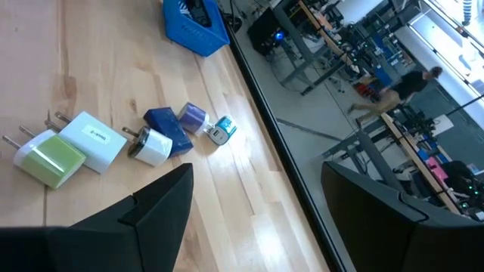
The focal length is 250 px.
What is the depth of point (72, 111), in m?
0.24
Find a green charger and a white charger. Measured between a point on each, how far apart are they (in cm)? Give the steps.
Green charger: pixel (48, 158), depth ~ 17.8 cm
White charger: pixel (150, 148), depth ~ 24.4 cm
Offset across the image ~ 5.1 cm
Depth offset = 24.4 - 17.8 = 6.6 cm
Distance = sqrt(offset across the image**2 + depth offset**2) = sqrt(5.1**2 + 6.6**2) = 8.3 cm
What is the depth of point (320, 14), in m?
3.47
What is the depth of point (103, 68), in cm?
29.9
